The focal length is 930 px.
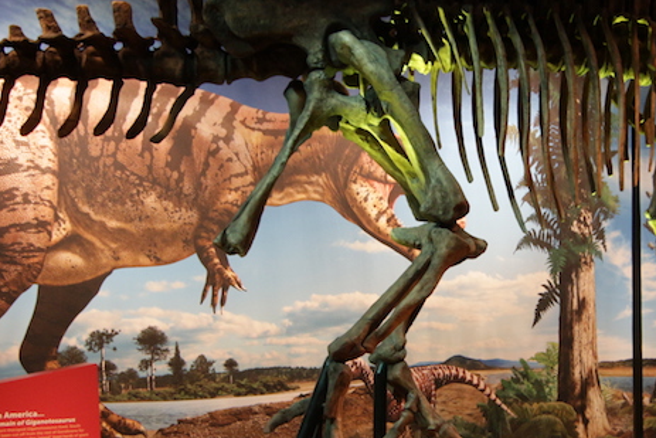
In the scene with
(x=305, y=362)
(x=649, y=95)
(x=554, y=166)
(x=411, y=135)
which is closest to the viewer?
(x=411, y=135)

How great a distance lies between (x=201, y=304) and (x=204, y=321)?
0.13 m

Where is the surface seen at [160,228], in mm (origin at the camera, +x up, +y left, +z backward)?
(-79, 1183, -6901)

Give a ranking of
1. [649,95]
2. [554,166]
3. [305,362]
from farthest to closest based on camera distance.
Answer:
[554,166], [305,362], [649,95]

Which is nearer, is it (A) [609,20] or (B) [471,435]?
(A) [609,20]

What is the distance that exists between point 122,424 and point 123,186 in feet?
5.48

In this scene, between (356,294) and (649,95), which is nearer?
(649,95)

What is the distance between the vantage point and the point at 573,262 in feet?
27.9

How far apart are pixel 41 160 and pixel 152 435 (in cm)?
205

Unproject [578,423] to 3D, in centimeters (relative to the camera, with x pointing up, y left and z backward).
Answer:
(-191, -234, -839)

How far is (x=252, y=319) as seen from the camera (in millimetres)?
7205

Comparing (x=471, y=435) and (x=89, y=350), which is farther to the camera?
(x=471, y=435)

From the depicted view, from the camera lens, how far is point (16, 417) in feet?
14.2

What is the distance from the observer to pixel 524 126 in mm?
5144

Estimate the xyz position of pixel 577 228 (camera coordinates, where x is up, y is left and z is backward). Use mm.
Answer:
(-89, -2366, -8621)

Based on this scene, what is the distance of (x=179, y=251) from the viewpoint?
22.9ft

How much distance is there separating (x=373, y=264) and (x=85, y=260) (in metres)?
2.24

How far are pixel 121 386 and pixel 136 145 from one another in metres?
1.71

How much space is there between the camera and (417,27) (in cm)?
525

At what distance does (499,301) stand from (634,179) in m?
2.51

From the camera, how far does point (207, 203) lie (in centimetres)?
709

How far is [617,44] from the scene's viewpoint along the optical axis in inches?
218

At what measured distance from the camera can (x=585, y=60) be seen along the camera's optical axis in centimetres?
557
